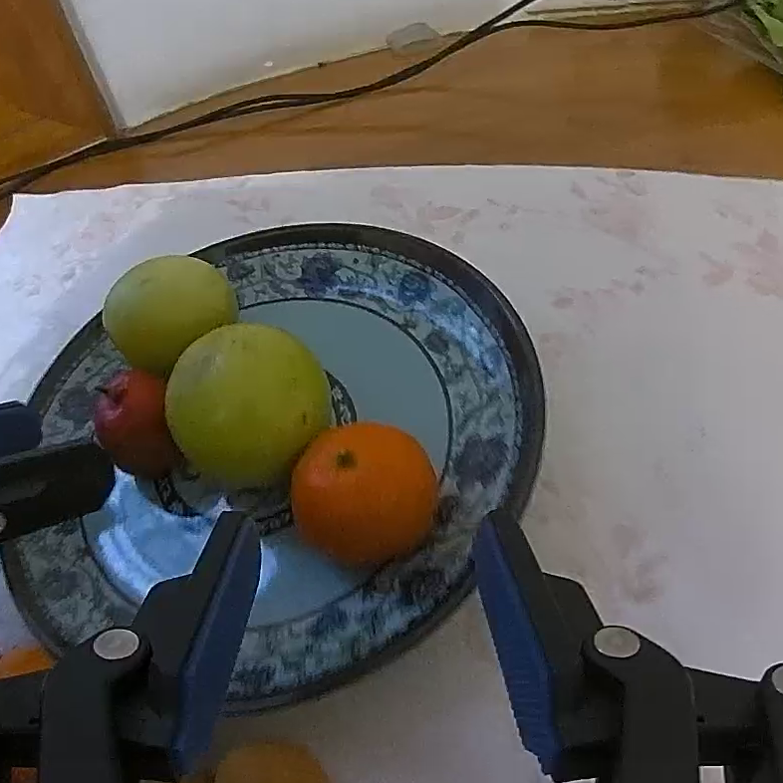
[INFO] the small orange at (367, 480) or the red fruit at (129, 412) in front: small orange
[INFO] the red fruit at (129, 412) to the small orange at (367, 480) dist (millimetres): 78
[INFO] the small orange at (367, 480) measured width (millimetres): 35
